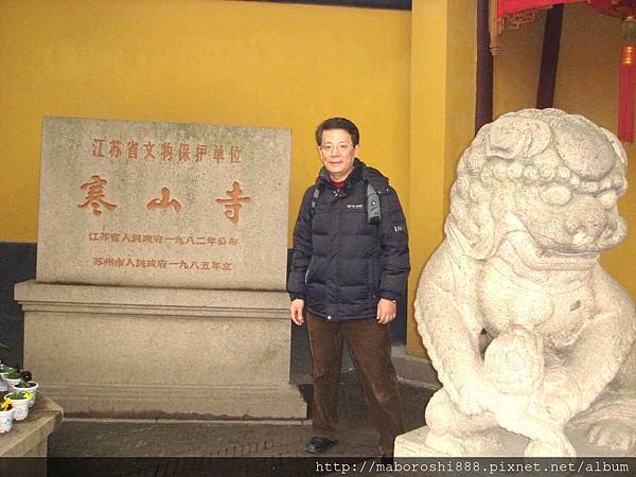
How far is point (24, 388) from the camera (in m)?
2.92
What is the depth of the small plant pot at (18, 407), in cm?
274.6
